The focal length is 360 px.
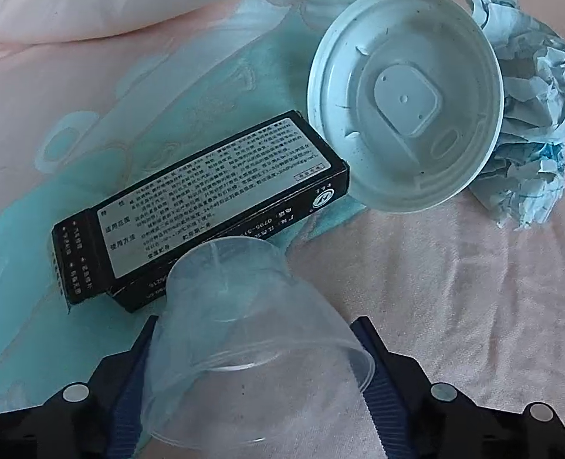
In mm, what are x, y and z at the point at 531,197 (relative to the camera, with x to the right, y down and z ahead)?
(90, -12, 107)

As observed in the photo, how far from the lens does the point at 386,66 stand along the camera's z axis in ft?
0.48

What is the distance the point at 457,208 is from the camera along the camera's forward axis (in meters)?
0.15

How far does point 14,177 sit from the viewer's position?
189 mm

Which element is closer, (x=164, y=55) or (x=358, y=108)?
(x=358, y=108)

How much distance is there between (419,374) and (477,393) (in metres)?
0.05

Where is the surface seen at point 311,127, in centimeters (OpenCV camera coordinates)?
(1.3, -4.5, 15.5)

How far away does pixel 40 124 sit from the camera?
211 mm

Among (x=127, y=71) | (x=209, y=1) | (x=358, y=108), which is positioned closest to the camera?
(x=358, y=108)

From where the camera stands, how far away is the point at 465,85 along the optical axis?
0.387 ft

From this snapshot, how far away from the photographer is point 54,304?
14.5cm

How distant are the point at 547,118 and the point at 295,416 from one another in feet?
0.47

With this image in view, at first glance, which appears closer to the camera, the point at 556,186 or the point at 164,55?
the point at 556,186

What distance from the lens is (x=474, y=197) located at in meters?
0.15

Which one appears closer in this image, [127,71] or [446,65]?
[446,65]

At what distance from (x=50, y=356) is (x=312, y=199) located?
0.14 meters

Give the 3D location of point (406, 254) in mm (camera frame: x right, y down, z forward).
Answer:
(51, 10, 143)

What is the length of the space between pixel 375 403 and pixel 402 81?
125 mm

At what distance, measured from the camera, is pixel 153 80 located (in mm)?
216

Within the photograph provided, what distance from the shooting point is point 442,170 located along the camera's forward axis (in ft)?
0.43

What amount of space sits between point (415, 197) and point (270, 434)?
10.7 cm

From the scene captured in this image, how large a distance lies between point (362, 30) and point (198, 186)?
103 millimetres

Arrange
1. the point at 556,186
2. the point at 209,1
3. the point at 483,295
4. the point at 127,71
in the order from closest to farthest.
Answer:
the point at 556,186 → the point at 483,295 → the point at 209,1 → the point at 127,71
